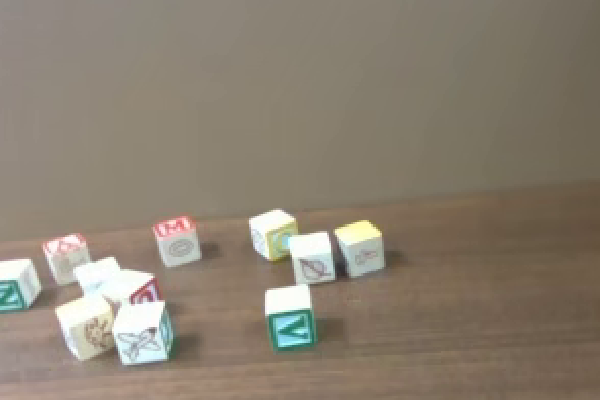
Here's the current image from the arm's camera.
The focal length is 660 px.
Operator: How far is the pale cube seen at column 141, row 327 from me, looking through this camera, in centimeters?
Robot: The camera is 43.2 centimeters from the pale cube seen at column 141, row 327.
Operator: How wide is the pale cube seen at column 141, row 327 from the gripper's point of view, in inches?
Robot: My estimate is 1.4 inches.
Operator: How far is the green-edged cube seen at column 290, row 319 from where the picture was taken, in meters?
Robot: The green-edged cube seen at column 290, row 319 sits about 0.436 meters away.
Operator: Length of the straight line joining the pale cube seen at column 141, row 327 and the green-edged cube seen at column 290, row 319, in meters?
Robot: The distance is about 0.097 meters.
